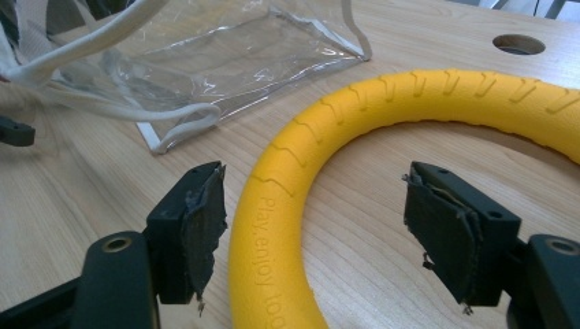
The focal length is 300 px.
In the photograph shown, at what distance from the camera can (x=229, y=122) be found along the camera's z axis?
0.916 ft

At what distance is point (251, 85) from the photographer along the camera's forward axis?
1.041ft

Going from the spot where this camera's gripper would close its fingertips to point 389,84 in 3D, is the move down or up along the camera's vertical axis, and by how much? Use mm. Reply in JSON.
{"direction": "up", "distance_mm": 68}

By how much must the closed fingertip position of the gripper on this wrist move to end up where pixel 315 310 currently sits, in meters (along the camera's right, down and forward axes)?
(0.003, 0.061, 0.025)

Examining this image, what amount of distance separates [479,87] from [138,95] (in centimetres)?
32.4

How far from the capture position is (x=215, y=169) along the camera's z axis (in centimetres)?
9.3

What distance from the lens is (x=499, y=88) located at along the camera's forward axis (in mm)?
214

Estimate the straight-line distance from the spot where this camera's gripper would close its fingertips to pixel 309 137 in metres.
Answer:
0.092

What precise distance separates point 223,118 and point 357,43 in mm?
190

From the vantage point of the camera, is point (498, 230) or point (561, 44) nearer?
point (498, 230)

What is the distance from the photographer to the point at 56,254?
201mm

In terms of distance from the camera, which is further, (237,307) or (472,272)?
(237,307)

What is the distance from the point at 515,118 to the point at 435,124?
2.16 inches

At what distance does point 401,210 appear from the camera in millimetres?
202

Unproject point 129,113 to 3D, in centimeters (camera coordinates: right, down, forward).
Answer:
(-9.9, -3.2, 18.4)

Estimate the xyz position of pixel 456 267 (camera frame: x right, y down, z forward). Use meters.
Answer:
(0.042, 0.026, 0.074)

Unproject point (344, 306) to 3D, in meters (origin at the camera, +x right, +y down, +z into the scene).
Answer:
(0.030, 0.079, 0.165)

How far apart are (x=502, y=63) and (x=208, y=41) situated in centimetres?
34.7

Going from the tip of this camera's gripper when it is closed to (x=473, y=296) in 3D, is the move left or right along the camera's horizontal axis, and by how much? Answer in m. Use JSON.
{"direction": "right", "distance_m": 0.035}

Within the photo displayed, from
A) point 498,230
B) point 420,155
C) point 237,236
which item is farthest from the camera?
point 420,155

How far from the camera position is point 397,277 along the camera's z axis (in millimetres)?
173

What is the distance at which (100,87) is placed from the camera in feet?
1.131

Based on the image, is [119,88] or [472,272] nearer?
[472,272]

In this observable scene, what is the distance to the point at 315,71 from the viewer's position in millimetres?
324

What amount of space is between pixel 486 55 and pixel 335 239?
0.278 metres

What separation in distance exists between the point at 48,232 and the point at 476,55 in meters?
0.428

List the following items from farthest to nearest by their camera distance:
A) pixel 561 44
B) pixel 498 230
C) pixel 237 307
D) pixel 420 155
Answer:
pixel 561 44
pixel 420 155
pixel 237 307
pixel 498 230
